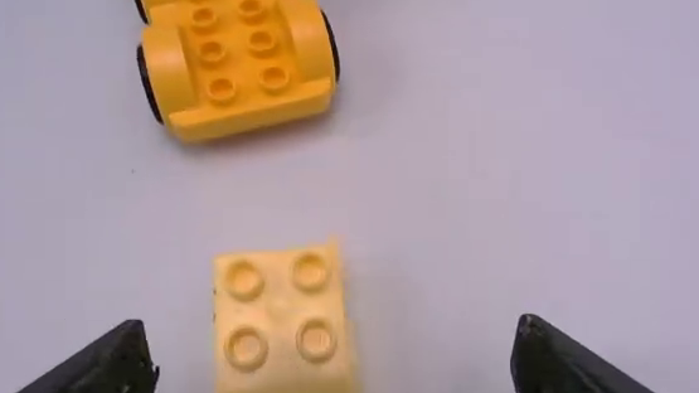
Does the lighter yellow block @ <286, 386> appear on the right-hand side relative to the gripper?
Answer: No
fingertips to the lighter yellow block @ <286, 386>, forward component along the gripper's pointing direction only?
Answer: 0.007 meters in the pointing direction.
